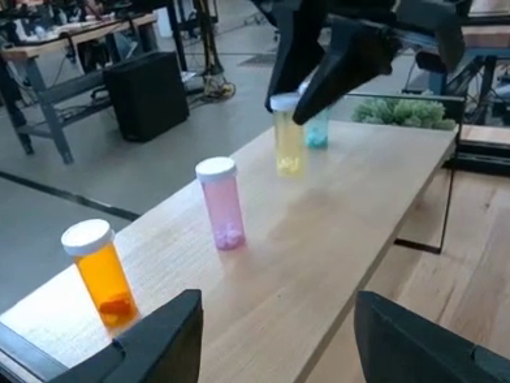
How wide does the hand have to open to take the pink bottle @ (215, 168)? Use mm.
22 mm
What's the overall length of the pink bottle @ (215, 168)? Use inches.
2.6 in
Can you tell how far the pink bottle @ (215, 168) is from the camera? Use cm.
27.1 cm
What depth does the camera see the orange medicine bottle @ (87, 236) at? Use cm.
22.3 cm
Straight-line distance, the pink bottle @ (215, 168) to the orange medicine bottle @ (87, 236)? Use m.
0.091 m
